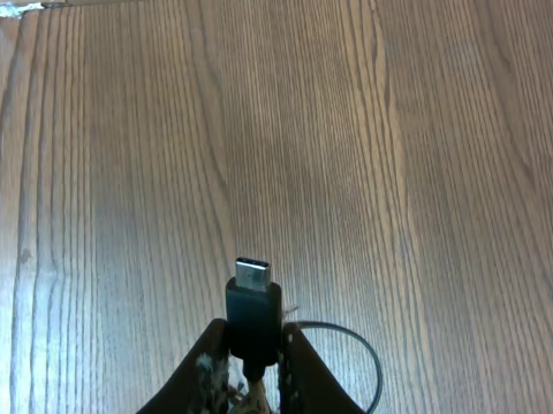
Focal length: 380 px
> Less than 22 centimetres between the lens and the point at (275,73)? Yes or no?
No.
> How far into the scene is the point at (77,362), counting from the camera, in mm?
That's 306 millimetres.
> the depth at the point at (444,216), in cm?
It's roughly 35.0 centimetres from the lens.
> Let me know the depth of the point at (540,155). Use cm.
Depth: 36.6 centimetres.
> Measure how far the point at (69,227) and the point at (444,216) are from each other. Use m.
They're about 0.337 metres apart.
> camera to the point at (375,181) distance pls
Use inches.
13.7 inches, roughly.
